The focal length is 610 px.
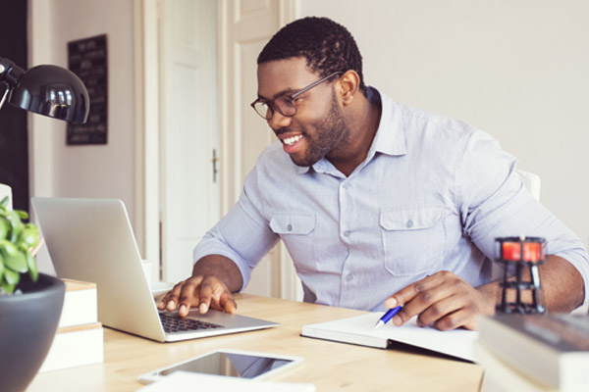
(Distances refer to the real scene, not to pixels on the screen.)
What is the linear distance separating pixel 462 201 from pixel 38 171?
3760 mm

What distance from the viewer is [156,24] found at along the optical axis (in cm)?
370

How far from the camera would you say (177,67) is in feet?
12.6

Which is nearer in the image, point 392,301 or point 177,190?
point 392,301

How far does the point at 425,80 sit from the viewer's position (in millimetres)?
2289

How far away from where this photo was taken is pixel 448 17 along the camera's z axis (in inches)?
87.3

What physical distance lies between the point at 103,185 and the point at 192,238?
71 cm

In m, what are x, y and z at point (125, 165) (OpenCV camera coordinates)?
(-1.08, -0.20, 3.87)

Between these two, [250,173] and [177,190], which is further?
[177,190]

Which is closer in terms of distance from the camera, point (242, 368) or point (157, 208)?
point (242, 368)

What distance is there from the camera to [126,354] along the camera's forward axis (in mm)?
883

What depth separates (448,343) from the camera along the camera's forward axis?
881 millimetres

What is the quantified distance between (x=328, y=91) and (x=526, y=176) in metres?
0.53

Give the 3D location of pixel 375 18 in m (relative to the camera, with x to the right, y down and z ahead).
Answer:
(0.33, -0.72, 2.46)

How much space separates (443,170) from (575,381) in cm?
108

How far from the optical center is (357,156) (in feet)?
5.19

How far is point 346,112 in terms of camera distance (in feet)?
5.17

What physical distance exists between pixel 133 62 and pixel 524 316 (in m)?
3.66

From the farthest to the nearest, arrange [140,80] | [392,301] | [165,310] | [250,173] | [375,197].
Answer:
[140,80] > [250,173] > [375,197] > [165,310] > [392,301]

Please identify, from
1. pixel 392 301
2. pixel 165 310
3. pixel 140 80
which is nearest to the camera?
pixel 392 301

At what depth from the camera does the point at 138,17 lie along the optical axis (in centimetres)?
369

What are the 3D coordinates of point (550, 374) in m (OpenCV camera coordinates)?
(0.15, 0.10, 0.35)

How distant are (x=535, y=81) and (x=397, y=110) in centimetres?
74
